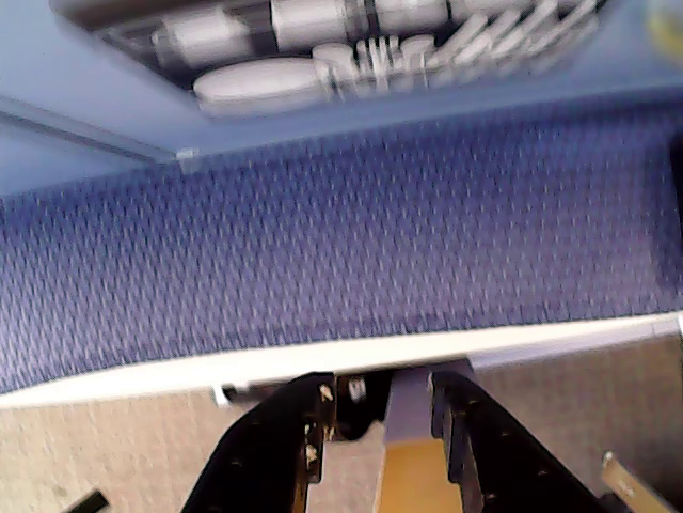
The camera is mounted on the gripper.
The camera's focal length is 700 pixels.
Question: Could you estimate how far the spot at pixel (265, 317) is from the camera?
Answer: From the lens, the spot at pixel (265, 317) is about 11.7 in away.

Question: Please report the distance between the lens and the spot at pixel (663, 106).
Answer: Relative to the camera, the spot at pixel (663, 106) sits at a depth of 11.0 in.

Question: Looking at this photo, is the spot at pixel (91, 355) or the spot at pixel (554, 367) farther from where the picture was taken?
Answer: Checking the spot at pixel (91, 355) against the spot at pixel (554, 367), the farther from the camera turns out to be the spot at pixel (554, 367).

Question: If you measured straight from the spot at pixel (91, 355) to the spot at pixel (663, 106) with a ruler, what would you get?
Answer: The spot at pixel (663, 106) lies at a distance from the spot at pixel (91, 355) of about 10.6 in.

